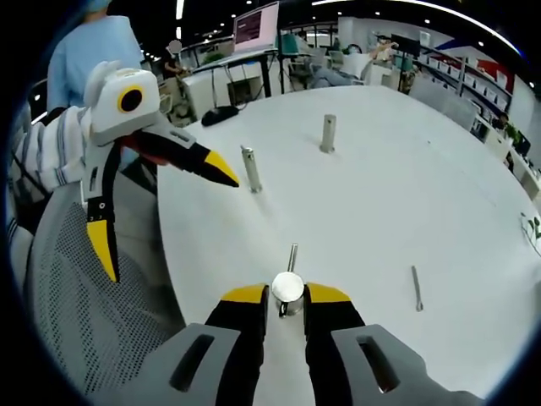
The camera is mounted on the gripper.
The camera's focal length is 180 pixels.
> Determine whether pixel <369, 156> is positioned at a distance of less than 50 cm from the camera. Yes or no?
Yes
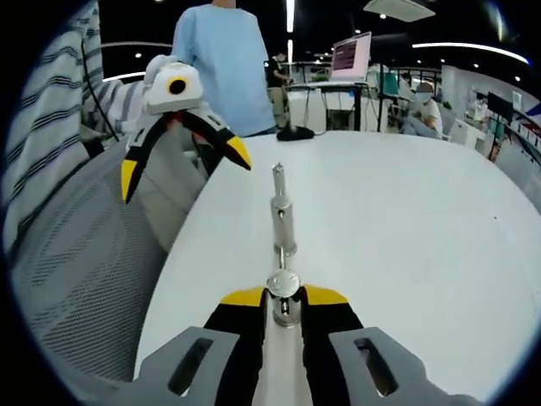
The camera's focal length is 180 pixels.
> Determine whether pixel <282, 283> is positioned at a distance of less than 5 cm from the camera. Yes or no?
No
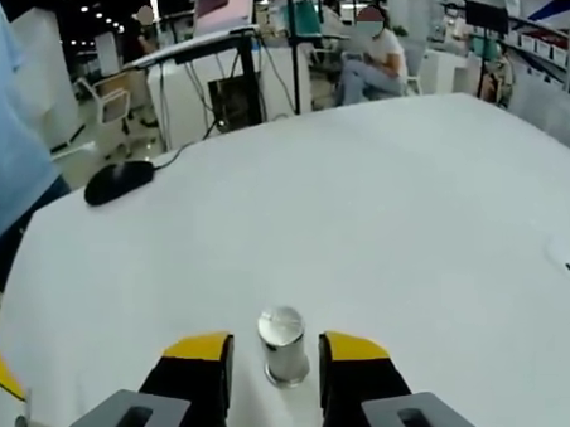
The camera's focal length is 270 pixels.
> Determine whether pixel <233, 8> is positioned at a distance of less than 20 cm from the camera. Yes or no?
No
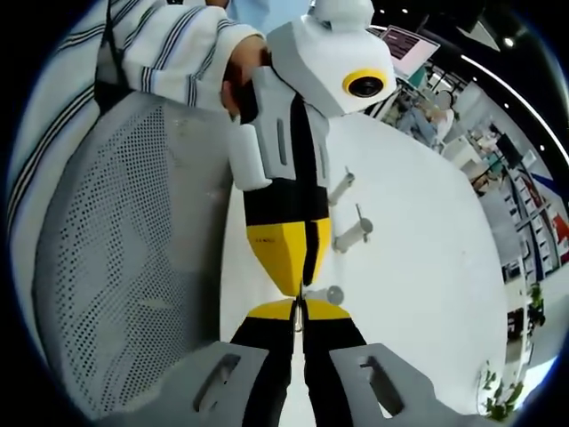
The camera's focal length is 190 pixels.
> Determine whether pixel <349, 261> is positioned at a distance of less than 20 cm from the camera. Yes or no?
No
